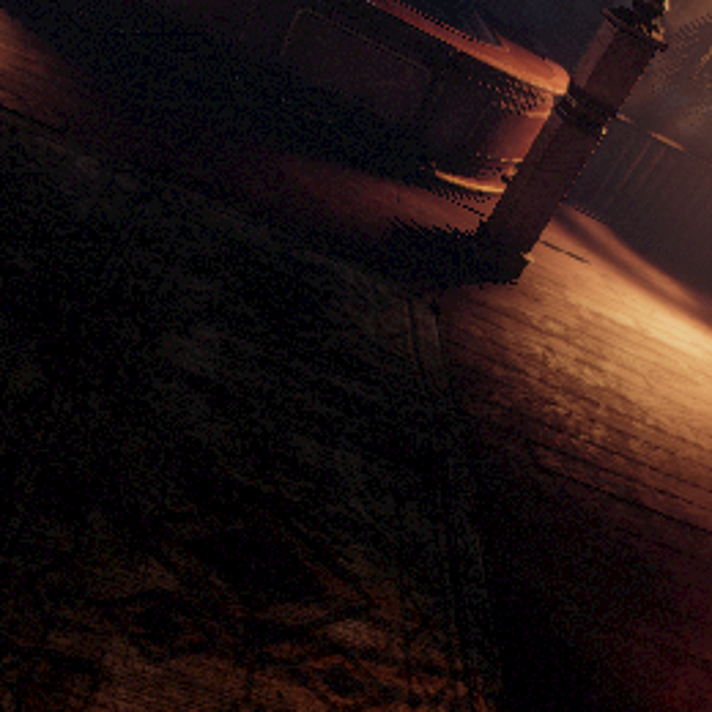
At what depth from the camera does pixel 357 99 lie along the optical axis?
709 cm

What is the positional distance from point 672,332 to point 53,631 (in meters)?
6.04

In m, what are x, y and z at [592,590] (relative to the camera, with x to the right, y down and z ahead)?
(1.00, 1.01, 3.67)

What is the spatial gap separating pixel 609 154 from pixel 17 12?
5.34 m

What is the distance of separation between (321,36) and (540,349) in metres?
2.88

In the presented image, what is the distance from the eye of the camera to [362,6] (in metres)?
6.84

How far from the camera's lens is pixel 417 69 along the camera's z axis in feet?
23.0

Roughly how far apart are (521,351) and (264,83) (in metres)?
3.04

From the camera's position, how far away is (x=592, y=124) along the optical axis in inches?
237

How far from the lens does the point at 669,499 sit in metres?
4.70

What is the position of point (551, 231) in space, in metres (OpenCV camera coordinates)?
(1.65, -0.97, 8.06)

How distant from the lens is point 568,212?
8881 millimetres

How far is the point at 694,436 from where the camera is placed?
563cm

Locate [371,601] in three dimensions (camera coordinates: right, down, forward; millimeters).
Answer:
(48, 850, 2903)

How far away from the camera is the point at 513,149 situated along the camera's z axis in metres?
7.70

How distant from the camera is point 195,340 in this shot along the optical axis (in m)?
3.82
